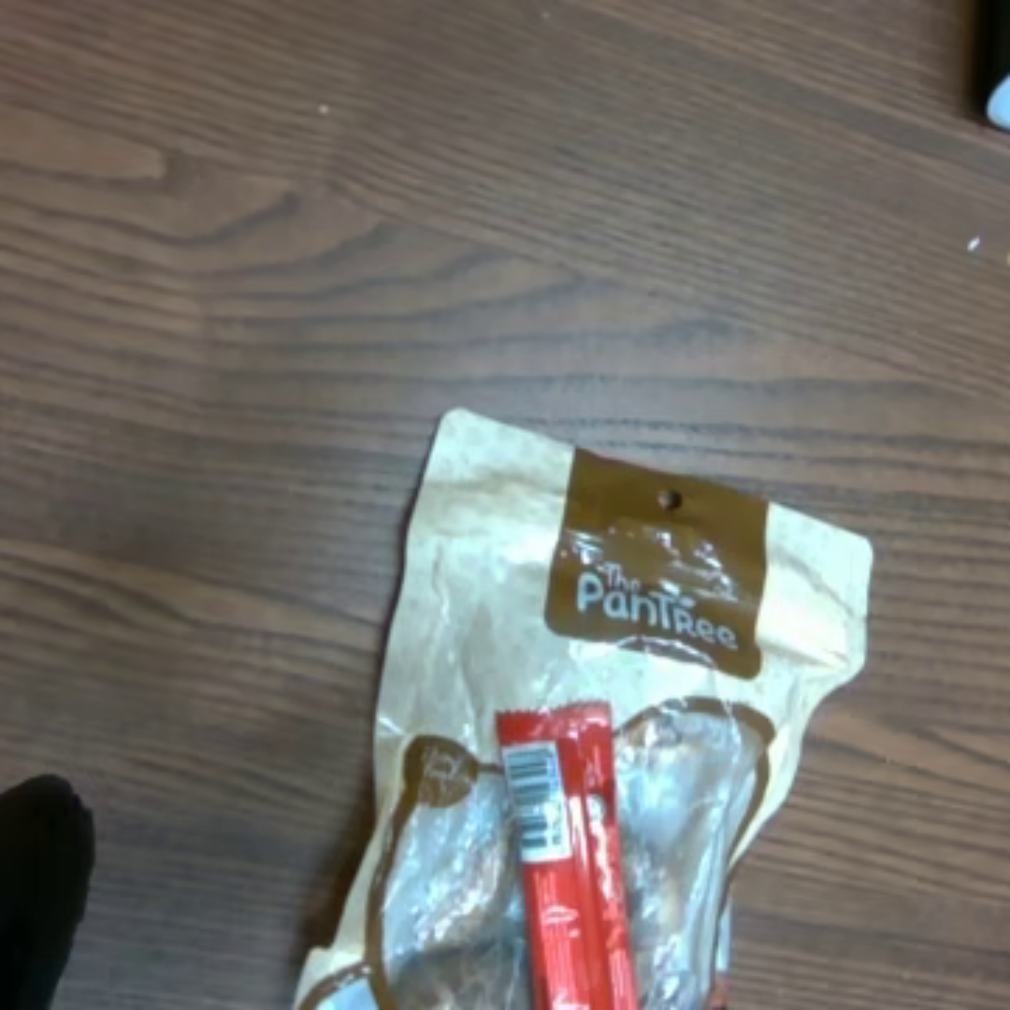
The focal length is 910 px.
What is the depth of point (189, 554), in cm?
27.1
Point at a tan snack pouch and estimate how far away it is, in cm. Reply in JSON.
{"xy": [618, 584], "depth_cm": 27.7}
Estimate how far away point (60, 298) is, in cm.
26.6
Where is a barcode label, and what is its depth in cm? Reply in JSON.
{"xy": [531, 758], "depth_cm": 26.4}
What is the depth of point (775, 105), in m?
0.320
